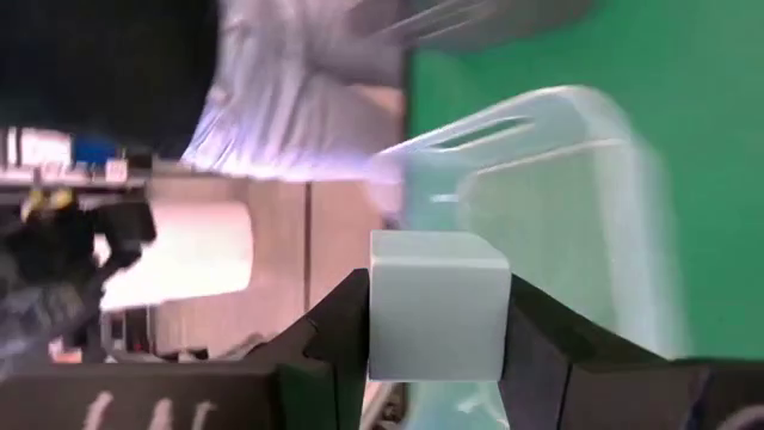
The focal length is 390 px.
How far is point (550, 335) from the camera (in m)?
0.067
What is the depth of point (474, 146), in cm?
27.3
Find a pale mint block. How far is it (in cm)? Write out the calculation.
Position in the image: (442, 275)
Opposite edges: (370, 305), (507, 307)
Span in the image = sqrt((507 - 370)**2 + (307 - 305)**2) = 137 px
Physical span ~ 2.9 cm
Distance from the camera = focal length * physical span / span in the image = 390 * 2.9 / 137 = 8.3 cm
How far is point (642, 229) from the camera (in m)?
0.185
